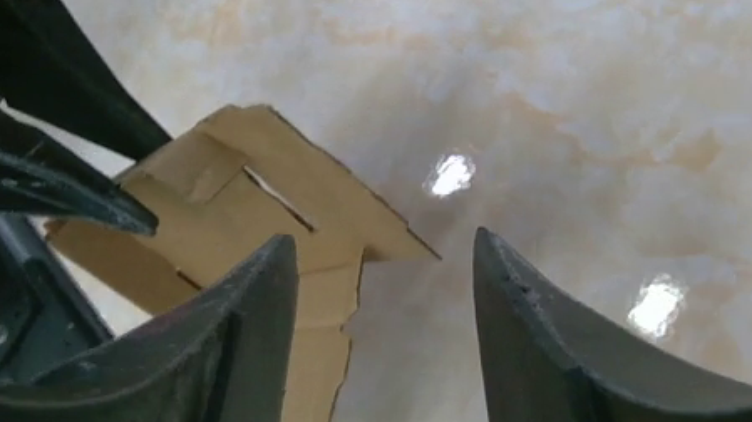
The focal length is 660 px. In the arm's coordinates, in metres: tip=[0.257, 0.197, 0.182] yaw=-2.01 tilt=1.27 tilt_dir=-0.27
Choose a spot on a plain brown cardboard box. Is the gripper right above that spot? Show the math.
Plain brown cardboard box: pixel (240, 180)
Spot straight below the gripper: (573, 323)
Gap right in the image: about -0.079 m
Gap up in the image: about 0.039 m
Image right, in the arm's axes = (cos(yaw), sin(yaw)) = (cos(-2.01), sin(-2.01)) = (-0.425, -0.905)
Image up, in the arm's axes = (-sin(yaw), cos(yaw)) = (0.905, -0.425)
Move = gap right * image right + gap up * image up = -0.079 * (-0.425, -0.905) + 0.039 * (0.905, -0.425) = (0.069, 0.055) m
Goal = tip + move = (0.257, 0.197) + (0.069, 0.055) = (0.326, 0.252) m
Length of the move = sqrt(0.069^2 + 0.055^2) = 0.088 m
Lined up (within 0.02 m)? 0.088 >= 0.02, so no
